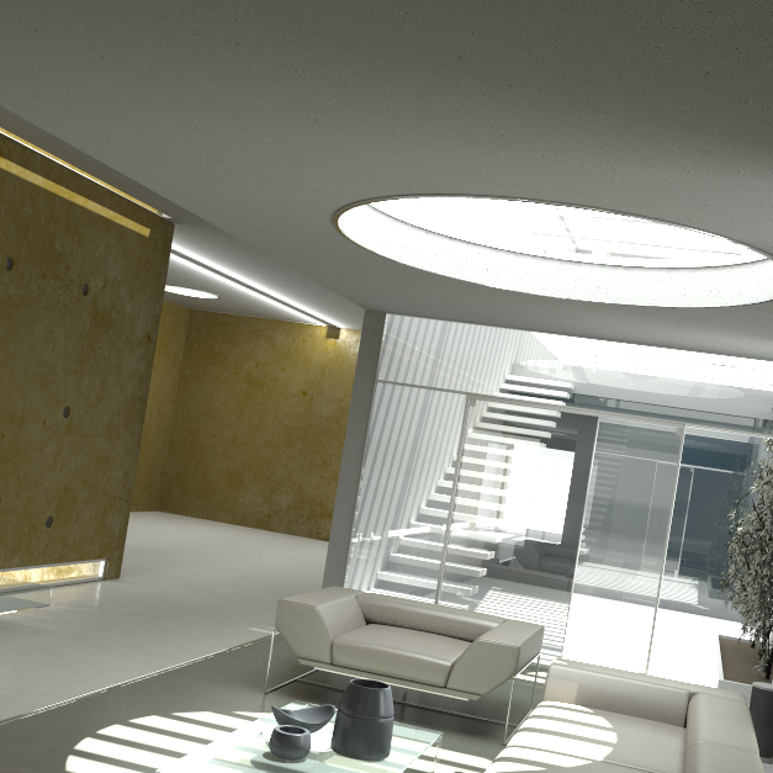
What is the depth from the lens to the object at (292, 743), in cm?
463.6
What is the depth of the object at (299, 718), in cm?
503.2
